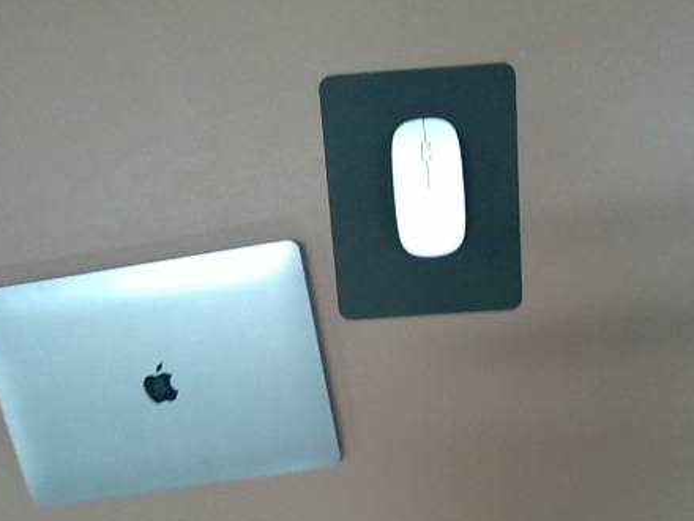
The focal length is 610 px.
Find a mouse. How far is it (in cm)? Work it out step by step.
Location: (428, 179)
Edges: (423, 117), (433, 256)
Apparent size = √((433 - 423)² + (256 - 117)²) = 139 px
True size ≈ 11.5 cm
Distance = focal length · true size / apparent size = 610 · 11.5 / 139 = 50.5 cm
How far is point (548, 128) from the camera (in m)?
0.52
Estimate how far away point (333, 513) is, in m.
0.60
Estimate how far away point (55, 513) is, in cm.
59.6
